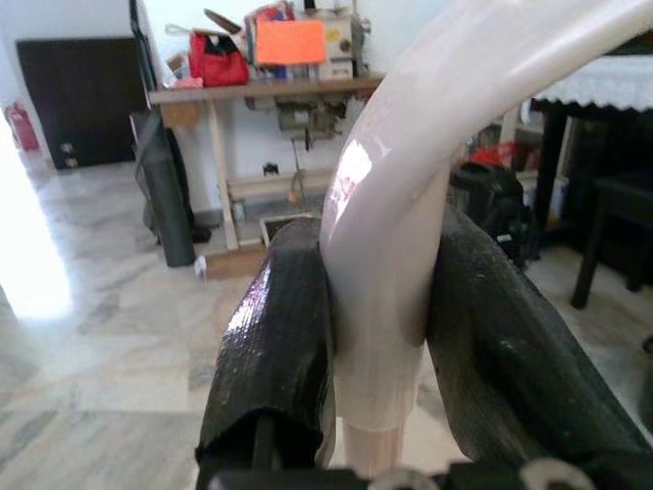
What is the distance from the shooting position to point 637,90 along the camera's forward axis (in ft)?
4.066

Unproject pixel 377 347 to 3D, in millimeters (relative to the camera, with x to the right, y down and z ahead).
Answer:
(10, 21, 81)

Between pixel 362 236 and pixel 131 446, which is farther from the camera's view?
pixel 131 446

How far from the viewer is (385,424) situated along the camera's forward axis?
106mm

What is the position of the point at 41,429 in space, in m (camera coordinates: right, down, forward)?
(-0.725, 0.485, 1.045)

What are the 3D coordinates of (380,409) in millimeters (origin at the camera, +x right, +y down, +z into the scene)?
(13, 42, 100)

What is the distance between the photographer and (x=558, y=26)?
8.4cm

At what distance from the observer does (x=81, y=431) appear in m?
1.033

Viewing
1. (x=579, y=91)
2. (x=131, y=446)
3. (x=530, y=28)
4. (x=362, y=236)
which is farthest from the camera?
(x=579, y=91)

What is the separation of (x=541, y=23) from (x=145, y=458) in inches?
44.73

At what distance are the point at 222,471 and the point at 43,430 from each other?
1.258 metres

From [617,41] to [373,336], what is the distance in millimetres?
84

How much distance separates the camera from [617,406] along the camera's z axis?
8.8 centimetres

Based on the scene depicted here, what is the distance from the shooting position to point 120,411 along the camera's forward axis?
1.081 meters

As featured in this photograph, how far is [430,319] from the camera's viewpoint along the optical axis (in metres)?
0.078

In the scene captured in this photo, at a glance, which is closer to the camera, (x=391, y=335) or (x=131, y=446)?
(x=391, y=335)

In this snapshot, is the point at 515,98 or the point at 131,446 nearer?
the point at 515,98

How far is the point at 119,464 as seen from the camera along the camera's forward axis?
94.7 centimetres

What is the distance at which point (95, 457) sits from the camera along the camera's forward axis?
965 millimetres

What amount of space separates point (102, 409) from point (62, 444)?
0.109m

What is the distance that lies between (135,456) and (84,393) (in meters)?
0.302

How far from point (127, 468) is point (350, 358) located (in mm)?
1093

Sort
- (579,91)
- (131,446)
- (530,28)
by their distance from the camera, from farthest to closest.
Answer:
(579,91) → (131,446) → (530,28)
